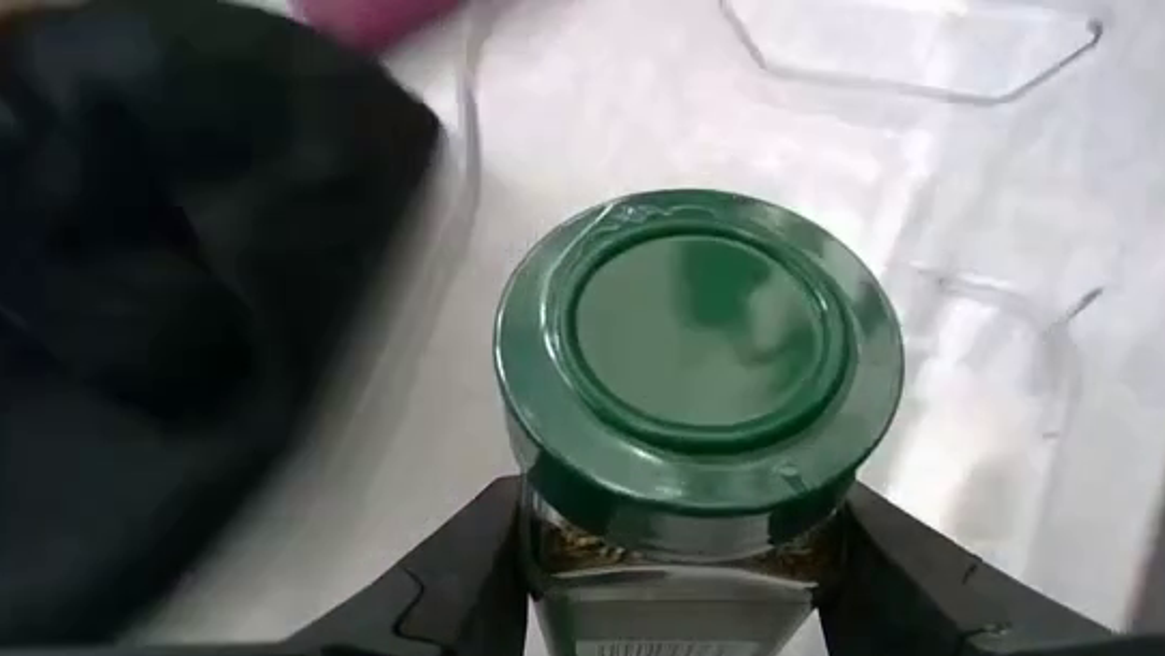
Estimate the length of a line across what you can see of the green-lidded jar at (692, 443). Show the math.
Actual size ≈ 3.6 cm
Edge pixels: (512, 443), (875, 443)
Size in the image = 875 − 512 = 363 px
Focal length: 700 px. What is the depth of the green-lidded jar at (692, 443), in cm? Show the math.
Distance from the camera = focal length × actual size ÷ size in the image = 700 × 3.6 ÷ 363 = 6.9 cm
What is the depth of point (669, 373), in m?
0.070
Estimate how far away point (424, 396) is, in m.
0.256
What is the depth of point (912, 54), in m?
0.246
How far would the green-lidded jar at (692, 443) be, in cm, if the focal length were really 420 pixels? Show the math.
Distance from the camera = focal length × actual size ÷ size in the image = 420 × 3.6 ÷ 363 = 4.2 cm
